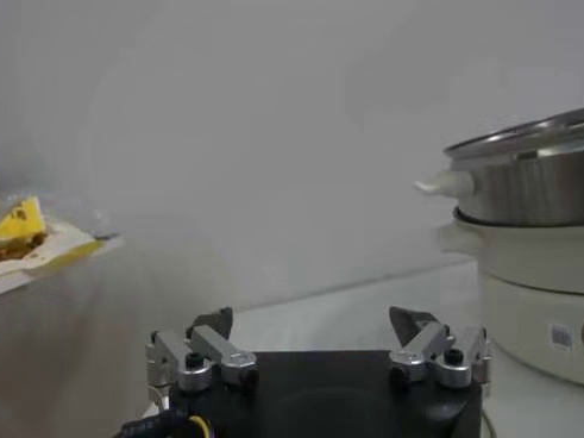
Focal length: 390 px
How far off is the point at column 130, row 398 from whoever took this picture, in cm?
84.8 cm
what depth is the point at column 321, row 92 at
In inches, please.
27.4 in
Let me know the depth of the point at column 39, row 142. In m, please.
0.777 m
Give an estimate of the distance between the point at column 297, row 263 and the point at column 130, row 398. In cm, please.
48.8 cm
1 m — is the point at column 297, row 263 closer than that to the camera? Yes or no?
Yes
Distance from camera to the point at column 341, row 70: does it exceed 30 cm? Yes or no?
Yes
